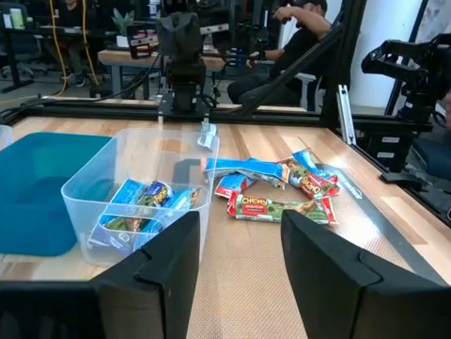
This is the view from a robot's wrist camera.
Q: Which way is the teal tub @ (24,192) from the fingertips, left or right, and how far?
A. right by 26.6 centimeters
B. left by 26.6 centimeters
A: B.
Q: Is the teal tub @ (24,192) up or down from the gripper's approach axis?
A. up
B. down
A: B.
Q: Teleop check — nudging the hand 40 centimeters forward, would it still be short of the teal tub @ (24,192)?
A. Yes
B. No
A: B.
